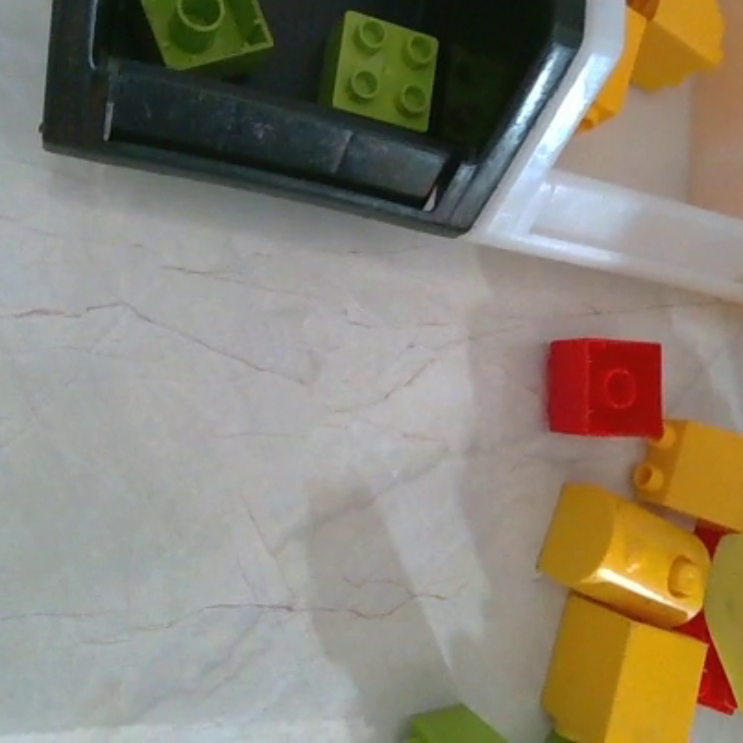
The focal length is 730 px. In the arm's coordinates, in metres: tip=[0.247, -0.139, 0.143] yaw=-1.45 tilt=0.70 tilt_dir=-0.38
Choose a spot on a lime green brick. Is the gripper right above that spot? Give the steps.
Lime green brick: pixel (381, 63)
Going straight down, the gripper lands at: (176, 484)
Error right in the picture ≈ 0.053 m
Error up in the picture ≈ 0.124 m
Picture right, in the arm's axes = (cos(yaw), sin(yaw)) = (cos(-1.45), sin(-1.45)) = (0.121, -0.993)
Picture up, in the arm's axes = (-sin(yaw), cos(yaw)) = (0.993, 0.121)
Move = error right × picture right + error up × picture up = 0.053 × (0.121, -0.993) + 0.124 × (0.993, 0.121) = (0.130, -0.038) m
Goal = tip + move = (0.247, -0.139) + (0.130, -0.038) = (0.377, -0.177) m
Length of the move = √(0.130² + (-0.038)²) = 0.135 m
Lined up (within 0.02 m)? 0.135 ≥ 0.02, so no
